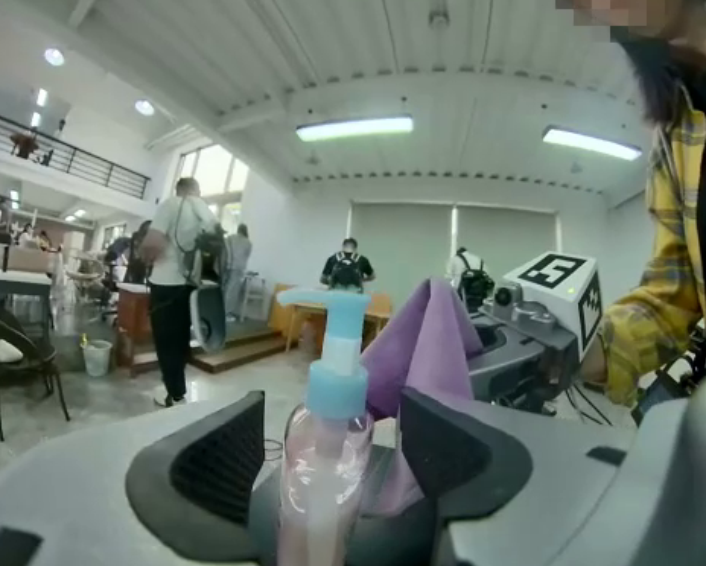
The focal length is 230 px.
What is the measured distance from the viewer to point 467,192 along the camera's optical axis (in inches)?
131.43

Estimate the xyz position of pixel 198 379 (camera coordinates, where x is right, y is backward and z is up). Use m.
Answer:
(-1.371, -1.726, -0.885)

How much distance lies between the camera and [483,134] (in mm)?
2232

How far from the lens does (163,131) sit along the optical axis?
407.6cm

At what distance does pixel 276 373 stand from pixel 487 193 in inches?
153.25

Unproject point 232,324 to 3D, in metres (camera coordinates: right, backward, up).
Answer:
(-1.810, -3.167, -0.643)

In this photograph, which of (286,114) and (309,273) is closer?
(286,114)

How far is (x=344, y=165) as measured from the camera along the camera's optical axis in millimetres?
3394

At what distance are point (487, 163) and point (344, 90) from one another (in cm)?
218.6

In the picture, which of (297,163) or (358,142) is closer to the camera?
(358,142)

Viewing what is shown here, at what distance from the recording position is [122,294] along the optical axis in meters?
1.38

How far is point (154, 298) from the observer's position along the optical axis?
3.735 ft

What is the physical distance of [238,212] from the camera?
4.43 metres

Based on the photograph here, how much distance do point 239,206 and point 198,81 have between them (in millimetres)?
2981

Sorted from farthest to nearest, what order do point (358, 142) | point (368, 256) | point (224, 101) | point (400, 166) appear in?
point (368, 256) → point (400, 166) → point (358, 142) → point (224, 101)

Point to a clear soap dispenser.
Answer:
[320, 498]

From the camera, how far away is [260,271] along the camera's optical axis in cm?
417.8

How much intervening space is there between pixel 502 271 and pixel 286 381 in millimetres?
3409
